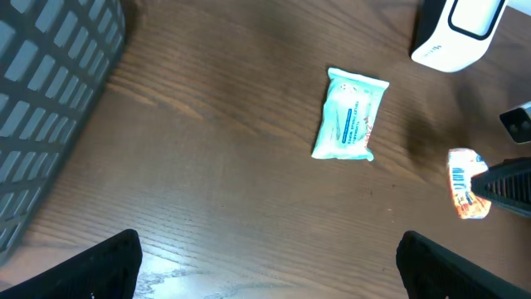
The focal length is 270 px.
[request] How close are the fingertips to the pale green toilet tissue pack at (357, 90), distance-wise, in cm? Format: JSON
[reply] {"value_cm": 31.9}
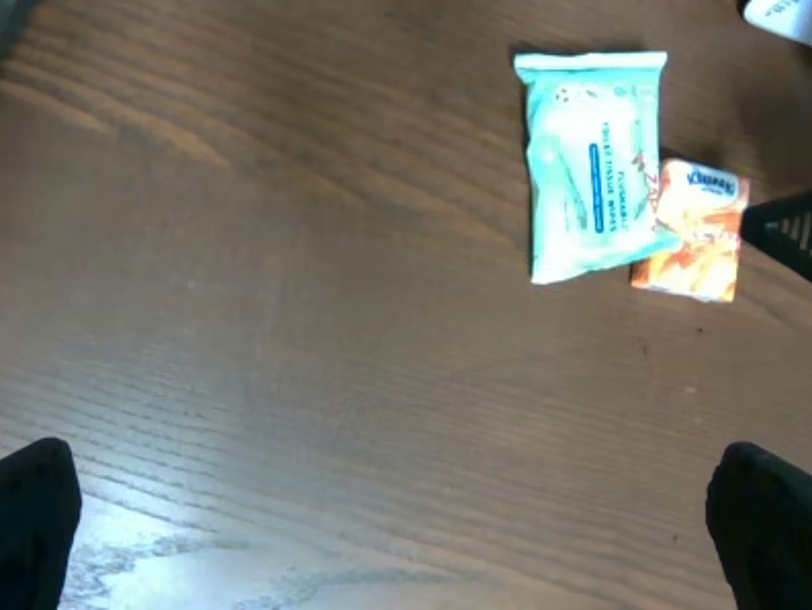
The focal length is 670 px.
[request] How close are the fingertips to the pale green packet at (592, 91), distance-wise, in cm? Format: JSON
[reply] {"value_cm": 31.9}
